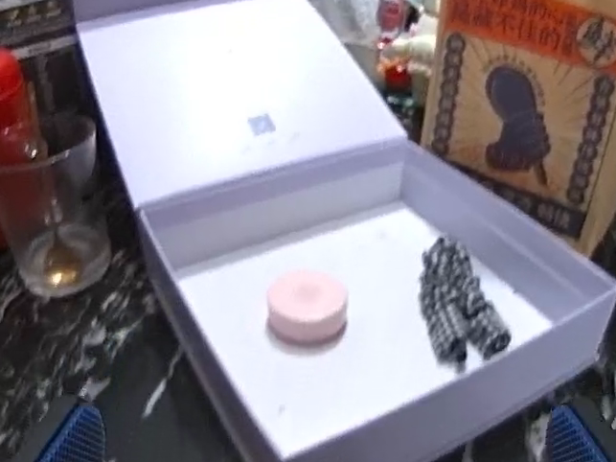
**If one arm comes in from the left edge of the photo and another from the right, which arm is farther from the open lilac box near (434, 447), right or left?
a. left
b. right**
a

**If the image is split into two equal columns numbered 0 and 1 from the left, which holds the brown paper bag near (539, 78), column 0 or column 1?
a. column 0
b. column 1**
b

